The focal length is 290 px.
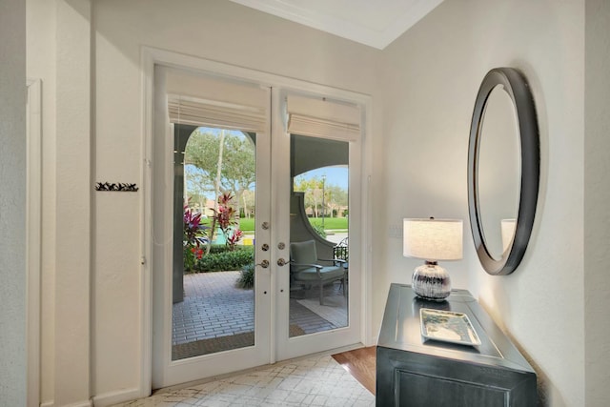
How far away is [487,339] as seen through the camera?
3.90 feet

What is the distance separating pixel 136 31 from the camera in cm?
197

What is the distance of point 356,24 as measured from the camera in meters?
2.59

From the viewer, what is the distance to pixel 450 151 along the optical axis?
213 cm

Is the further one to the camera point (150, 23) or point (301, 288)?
point (301, 288)

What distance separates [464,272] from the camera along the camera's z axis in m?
2.05

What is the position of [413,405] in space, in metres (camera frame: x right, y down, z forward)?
(0.40, 0.75, 1.09)

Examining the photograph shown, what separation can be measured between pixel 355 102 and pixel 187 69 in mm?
1495

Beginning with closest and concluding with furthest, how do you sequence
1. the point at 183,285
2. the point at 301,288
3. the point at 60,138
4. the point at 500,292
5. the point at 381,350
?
the point at 381,350, the point at 500,292, the point at 60,138, the point at 183,285, the point at 301,288

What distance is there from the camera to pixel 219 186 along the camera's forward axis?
91.7 inches

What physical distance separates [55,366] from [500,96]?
2901 millimetres

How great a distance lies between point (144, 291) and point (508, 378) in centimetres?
204

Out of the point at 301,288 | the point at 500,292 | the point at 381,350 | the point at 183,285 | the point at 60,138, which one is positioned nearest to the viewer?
the point at 381,350

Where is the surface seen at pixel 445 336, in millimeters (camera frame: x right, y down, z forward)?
(571, 542, 1183)

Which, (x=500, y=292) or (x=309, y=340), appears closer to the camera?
(x=500, y=292)

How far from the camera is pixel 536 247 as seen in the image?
1.10 metres

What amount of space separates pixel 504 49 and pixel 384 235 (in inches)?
67.8

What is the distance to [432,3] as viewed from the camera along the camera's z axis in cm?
229

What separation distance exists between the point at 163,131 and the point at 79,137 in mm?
498

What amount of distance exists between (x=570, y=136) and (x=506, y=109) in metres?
0.50

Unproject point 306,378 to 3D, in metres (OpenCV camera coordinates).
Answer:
(0.01, 1.33, 2.21)

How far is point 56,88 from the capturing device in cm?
176

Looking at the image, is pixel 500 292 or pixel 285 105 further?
pixel 285 105
